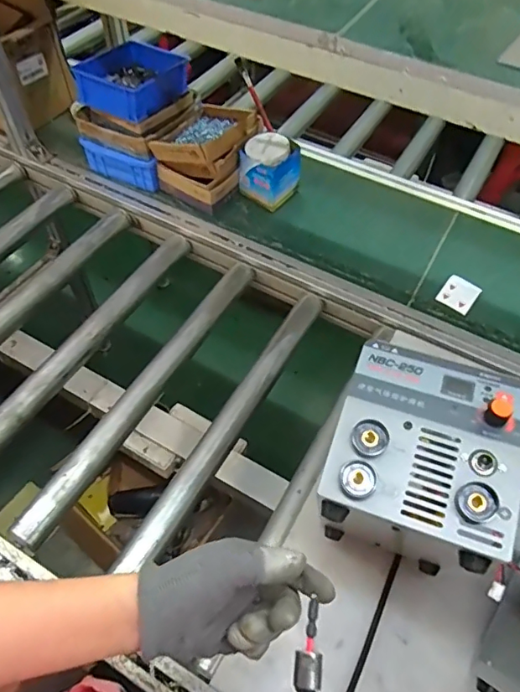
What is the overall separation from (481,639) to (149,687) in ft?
1.256

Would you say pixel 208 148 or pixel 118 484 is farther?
pixel 118 484

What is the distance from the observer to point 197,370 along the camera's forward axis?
1.570 meters

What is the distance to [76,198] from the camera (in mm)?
1104

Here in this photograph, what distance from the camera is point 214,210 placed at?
1.033 meters

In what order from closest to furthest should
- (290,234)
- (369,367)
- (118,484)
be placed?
(369,367), (290,234), (118,484)

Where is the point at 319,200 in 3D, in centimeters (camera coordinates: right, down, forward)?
(12.6, -30.9, 107.1)

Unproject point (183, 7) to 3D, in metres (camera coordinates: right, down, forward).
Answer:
(-0.106, -0.469, 0.700)

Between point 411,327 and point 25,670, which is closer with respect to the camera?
point 25,670

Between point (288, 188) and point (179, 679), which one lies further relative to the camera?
point (288, 188)

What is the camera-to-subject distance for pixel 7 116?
1.045 metres

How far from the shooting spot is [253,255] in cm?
97.9

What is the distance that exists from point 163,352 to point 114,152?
46.7cm

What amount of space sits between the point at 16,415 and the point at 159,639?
52.7 cm

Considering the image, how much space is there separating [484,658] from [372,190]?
857 millimetres

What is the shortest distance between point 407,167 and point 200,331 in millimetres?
655

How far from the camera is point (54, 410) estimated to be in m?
1.194

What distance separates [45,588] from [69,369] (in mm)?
530

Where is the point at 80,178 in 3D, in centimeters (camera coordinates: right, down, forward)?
(-38.5, -36.1, 108.4)

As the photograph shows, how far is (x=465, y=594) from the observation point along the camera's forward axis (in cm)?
61.1

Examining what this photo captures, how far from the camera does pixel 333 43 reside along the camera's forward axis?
635mm

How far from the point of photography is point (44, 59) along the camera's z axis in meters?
1.102

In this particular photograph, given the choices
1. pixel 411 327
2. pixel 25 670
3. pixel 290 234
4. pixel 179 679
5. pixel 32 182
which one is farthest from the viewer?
pixel 32 182
